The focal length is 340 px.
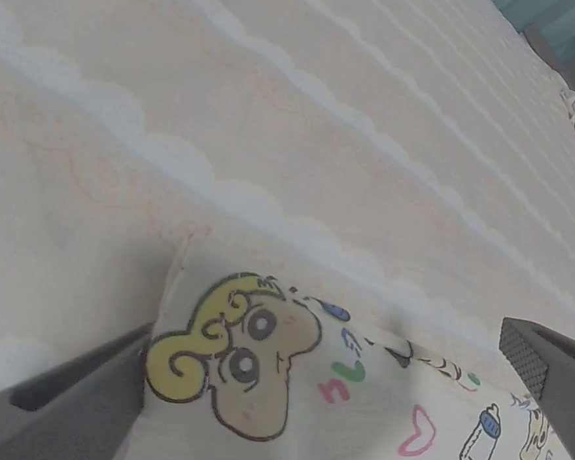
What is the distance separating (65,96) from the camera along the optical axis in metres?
0.095

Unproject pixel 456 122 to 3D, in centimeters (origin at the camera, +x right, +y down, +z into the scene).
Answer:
(13.7, -8.5, 24.4)

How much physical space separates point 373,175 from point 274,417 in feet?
0.387

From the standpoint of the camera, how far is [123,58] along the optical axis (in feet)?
0.360

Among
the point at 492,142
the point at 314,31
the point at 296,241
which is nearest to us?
the point at 296,241

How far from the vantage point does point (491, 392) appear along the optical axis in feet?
0.484

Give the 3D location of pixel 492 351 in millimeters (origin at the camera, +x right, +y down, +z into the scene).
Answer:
(115, 75, 173)

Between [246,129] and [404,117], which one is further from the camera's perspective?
[404,117]

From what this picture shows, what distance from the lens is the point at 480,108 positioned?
0.291 metres

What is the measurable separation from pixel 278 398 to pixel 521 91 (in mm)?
588

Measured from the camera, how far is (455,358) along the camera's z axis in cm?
15.4

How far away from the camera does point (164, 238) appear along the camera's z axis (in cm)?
10.3

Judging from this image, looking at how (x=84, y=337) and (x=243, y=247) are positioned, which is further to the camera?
(x=243, y=247)

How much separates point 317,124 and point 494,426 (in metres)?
0.177

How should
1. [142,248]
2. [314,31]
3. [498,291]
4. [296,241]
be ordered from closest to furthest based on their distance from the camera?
[142,248] < [296,241] < [314,31] < [498,291]

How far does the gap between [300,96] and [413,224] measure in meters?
0.087

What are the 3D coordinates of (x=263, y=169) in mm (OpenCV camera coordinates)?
(-9, -23, 130)

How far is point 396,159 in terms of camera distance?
0.179 metres

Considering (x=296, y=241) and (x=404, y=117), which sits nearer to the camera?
(x=296, y=241)

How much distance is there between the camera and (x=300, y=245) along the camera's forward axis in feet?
0.420

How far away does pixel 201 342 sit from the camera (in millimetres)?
84

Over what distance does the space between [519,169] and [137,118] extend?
13.62 inches

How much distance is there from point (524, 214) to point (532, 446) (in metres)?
0.195
